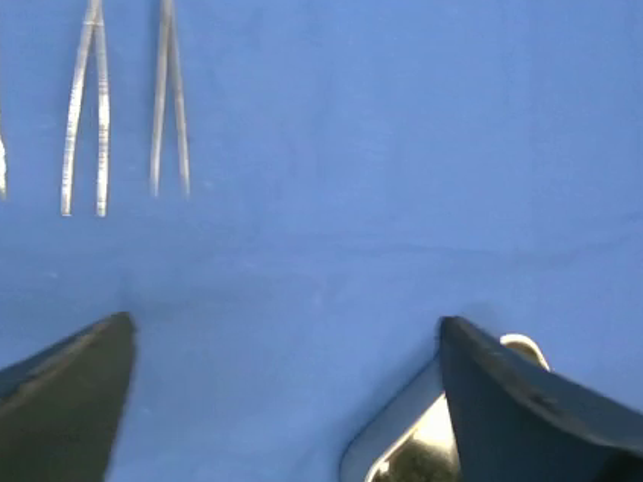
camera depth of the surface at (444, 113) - 0.406m
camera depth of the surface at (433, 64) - 0.400m
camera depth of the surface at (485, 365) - 0.117m
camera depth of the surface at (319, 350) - 0.368m
